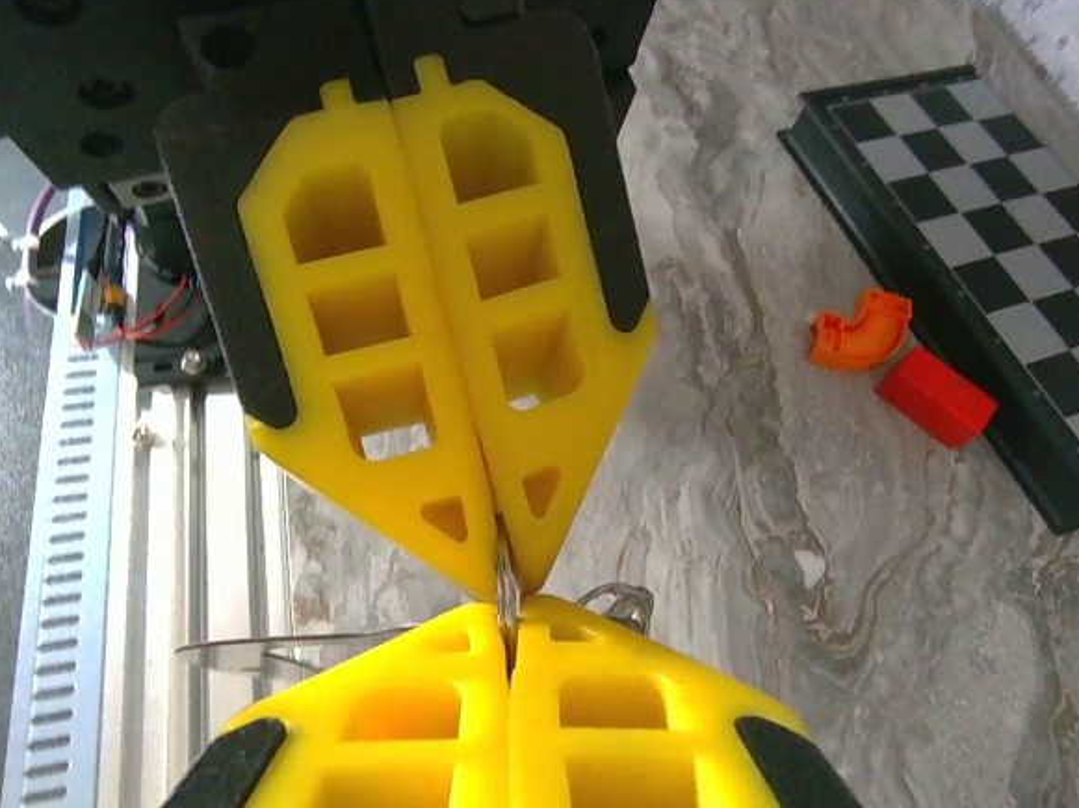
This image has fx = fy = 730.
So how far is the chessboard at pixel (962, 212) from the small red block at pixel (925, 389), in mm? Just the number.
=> 157
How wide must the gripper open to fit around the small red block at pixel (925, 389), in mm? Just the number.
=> 39
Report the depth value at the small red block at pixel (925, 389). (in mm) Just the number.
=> 454
